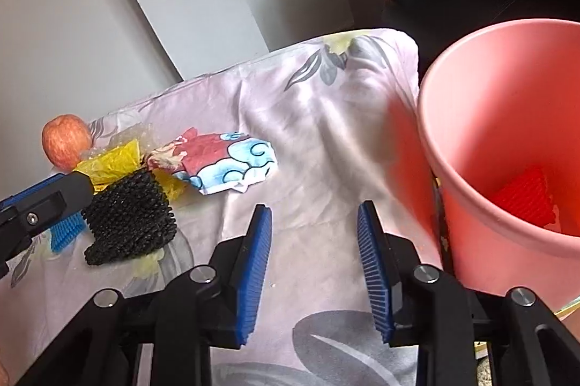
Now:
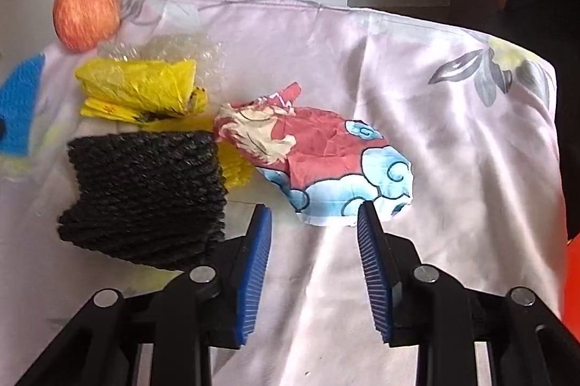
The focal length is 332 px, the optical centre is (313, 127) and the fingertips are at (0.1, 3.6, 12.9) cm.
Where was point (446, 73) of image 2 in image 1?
[296, 78]
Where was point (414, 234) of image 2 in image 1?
[282, 183]
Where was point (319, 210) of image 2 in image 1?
[209, 183]
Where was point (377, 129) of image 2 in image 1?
[248, 133]
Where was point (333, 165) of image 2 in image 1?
[209, 157]
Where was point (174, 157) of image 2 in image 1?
[132, 186]
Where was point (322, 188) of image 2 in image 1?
[206, 171]
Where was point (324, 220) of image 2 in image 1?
[214, 188]
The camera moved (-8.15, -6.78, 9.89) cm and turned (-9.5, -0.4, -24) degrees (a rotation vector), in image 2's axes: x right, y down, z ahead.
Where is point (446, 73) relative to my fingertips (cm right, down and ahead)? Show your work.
Same point in image 1: (296, 78)
Lens distortion: too large to triangulate
Depth: about 23.3 cm
Right of the camera: about 10.1 cm
Down from the camera: about -4.1 cm
From the fingertips = (right, down, depth) - fingertips = (10.1, -4.1, 23.3) - (0.1, 3.6, 12.9) = (10.0, -7.7, 10.4) cm
Would the fingertips close on that exact spot? no
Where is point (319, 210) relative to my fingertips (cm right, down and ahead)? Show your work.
Same point in image 1: (209, 183)
Lens distortion: small
Without the rotation = (209, 183) rotated by (9.5, 0.4, 24) degrees = (209, 83)
Shift in y = 83 - 210 = -127 px
Pixels from centre = 83 - 127 = -44 px
Depth = (focal length * move down - pixels from centre * move ahead) / shift = (332 * (-6.78) - (-44) * 9.89) / (-127) = (-2250.96 - (-435.16)) / (-127) = -1815.8 / (-127) = 14.3 cm
Right of the camera = (x - centre x) * depth / focal length = (319 - 313) * 14.3 / 332 = 0.3 cm
Down from the camera = (y - centre y) * depth / focal length = (210 - 127) * 14.3 / 332 = 3.6 cm
From the fingertips = (right, down, depth) - fingertips = (0.3, 3.6, 14.3) - (0.1, 3.6, 12.9) = (0.2, 0.0, 1.4) cm
Would the fingertips close on that exact spot? maybe
